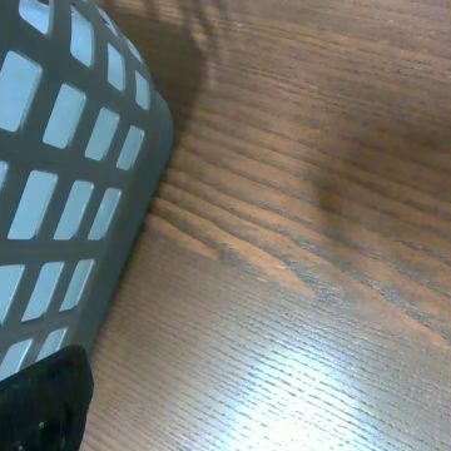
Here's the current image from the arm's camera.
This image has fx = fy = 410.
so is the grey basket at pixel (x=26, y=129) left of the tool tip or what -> yes
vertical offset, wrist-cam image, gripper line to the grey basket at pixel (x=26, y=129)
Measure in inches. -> 1.7 up
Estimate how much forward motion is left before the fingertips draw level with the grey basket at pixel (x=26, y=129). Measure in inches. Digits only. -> 2.1
